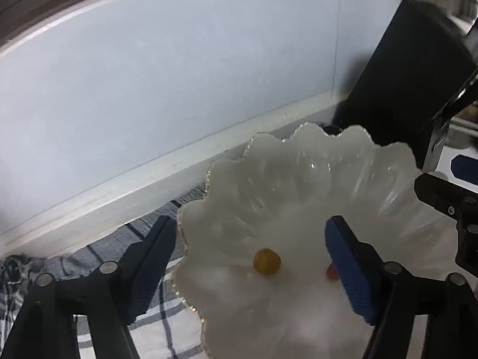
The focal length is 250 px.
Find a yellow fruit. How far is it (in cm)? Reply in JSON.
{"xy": [266, 262], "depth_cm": 21.4}
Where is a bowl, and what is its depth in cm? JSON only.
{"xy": [384, 159], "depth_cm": 26.4}
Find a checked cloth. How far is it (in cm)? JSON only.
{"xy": [157, 344], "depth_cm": 17.3}
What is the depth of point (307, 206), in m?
0.28
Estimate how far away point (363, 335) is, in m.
0.16
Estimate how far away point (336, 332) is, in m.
0.17
